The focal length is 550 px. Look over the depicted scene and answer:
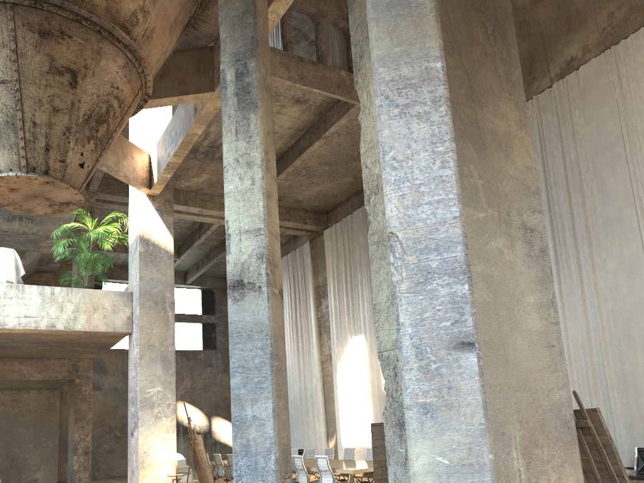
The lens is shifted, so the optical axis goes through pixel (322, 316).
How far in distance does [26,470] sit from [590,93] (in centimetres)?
2296

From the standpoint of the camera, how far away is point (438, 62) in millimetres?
2451

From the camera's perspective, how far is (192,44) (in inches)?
273

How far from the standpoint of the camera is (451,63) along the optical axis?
12.1 feet

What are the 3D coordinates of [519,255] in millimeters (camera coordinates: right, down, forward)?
(1311, -402, 3664)

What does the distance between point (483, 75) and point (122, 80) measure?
310cm

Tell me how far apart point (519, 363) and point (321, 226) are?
17520 millimetres

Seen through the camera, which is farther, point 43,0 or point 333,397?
point 333,397

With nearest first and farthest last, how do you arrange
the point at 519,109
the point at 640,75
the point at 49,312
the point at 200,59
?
the point at 519,109 → the point at 200,59 → the point at 49,312 → the point at 640,75

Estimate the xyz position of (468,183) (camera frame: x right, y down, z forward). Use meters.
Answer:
(0.94, -0.85, 3.54)

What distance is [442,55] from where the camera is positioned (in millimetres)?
2463

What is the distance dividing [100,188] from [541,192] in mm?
12347

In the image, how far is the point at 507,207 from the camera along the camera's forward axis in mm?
3698

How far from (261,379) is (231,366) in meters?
0.24

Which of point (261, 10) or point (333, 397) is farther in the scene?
point (333, 397)

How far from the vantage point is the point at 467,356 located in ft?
7.21

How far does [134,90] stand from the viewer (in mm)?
5144

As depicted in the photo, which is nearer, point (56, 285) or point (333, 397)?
point (333, 397)

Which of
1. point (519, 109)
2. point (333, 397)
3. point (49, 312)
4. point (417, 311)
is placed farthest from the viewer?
point (333, 397)

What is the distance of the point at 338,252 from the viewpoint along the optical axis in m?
19.7

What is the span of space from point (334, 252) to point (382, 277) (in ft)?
53.4

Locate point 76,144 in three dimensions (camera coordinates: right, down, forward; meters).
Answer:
(-2.08, -1.45, 4.68)

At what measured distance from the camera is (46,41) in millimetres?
4328
